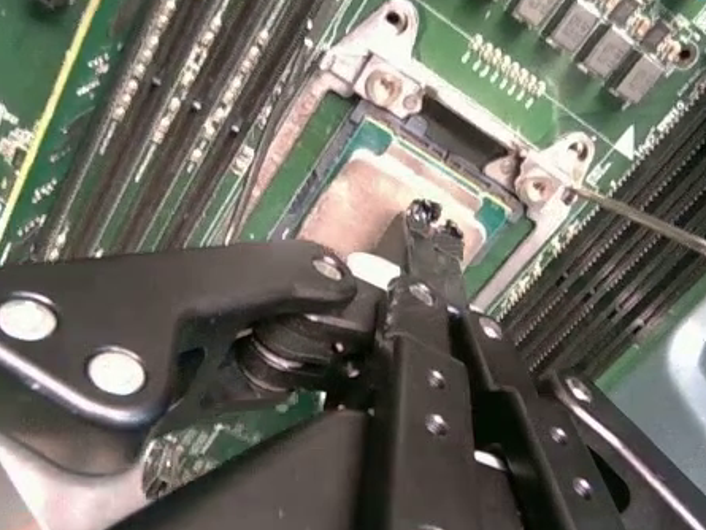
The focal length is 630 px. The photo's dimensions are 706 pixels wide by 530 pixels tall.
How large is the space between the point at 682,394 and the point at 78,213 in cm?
17.1

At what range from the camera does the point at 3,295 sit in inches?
2.80

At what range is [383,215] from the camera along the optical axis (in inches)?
6.30

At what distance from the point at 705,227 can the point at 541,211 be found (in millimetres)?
47

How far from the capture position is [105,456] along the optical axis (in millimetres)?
66

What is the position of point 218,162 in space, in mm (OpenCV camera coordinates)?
(-34, -25, 159)

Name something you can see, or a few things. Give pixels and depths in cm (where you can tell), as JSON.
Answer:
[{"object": "thin wire locking lever", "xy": [692, 245]}, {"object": "cpu", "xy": [370, 192], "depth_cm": 15.7}]

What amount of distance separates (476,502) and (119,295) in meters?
0.051

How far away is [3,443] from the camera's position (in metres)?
0.066

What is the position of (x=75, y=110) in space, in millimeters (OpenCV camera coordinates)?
(-59, -33, 135)

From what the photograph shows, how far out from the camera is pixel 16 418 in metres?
0.065

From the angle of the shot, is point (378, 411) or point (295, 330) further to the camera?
point (295, 330)

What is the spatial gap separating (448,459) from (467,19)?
0.348ft

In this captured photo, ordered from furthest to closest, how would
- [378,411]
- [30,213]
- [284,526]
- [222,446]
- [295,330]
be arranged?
[222,446], [30,213], [295,330], [378,411], [284,526]

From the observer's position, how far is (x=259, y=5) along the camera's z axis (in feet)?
0.465

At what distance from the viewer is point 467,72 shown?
15.0cm

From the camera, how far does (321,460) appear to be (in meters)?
0.076
